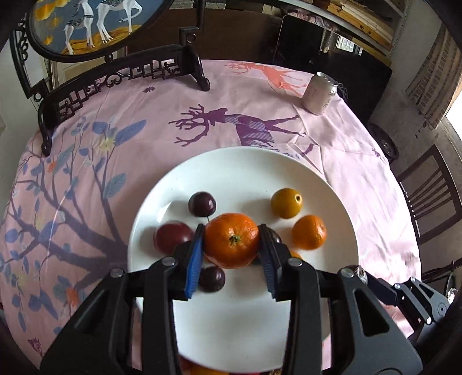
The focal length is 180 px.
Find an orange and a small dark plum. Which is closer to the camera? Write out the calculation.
Orange: pixel (231, 240), depth: about 10.8 cm
Small dark plum: pixel (201, 204), depth: about 17.3 cm
Compare the depths: 10.8 < 17.3
Answer: orange
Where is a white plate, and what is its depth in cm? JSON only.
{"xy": [231, 330], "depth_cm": 13.4}
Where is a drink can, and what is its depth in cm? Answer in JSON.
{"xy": [321, 89], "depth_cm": 30.0}
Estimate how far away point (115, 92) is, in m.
0.304
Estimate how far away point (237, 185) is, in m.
0.214
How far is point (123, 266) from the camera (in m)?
0.153
